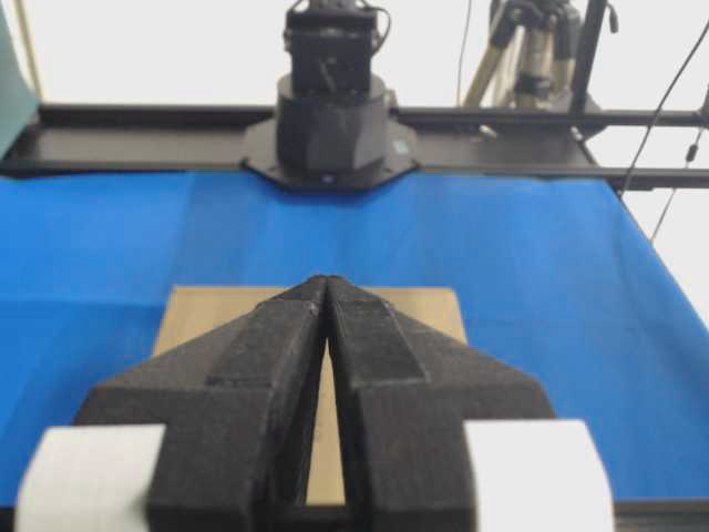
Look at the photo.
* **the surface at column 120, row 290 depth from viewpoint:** 62.1 centimeters
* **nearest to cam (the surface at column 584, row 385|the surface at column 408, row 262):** the surface at column 584, row 385
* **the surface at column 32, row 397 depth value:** 50.7 centimeters
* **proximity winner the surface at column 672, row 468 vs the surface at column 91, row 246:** the surface at column 672, row 468
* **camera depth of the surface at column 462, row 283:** 64.0 centimeters
